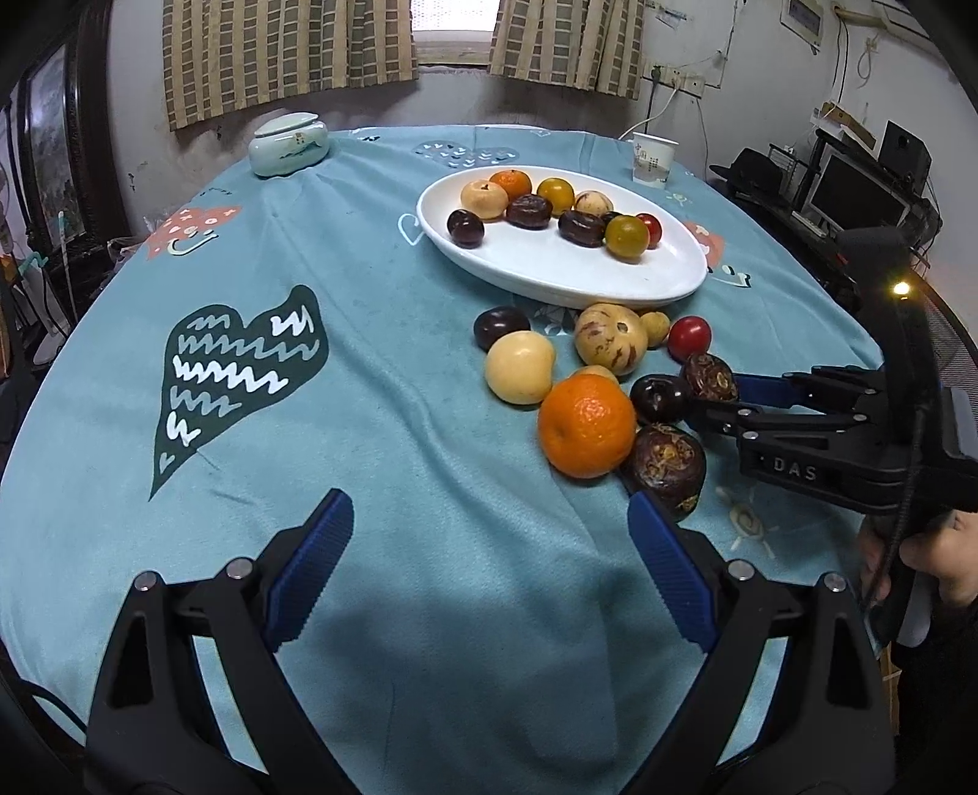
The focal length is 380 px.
Q: Horizontally, relative to the orange @ (x=585, y=421), is the light blue cartoon-print cloth @ (x=283, y=349) left or right in the picture?
A: left
Q: The orange @ (x=585, y=421) doesn't move, so does the white plate @ (x=541, y=266) have to travel farther from the camera or closer to the camera to get to it?
A: closer
Q: Quick check: is the orange @ (x=585, y=421) less than 2 centimeters wide?
A: no
Q: With the light blue cartoon-print cloth @ (x=283, y=349) as the goal, is the required motion of the white plate @ (x=541, y=266) to the left or to the right in the image?
A: left
Q: With the white plate @ (x=541, y=266) as the fixed target, is the orange @ (x=585, y=421) moved down or up in the image?
A: up
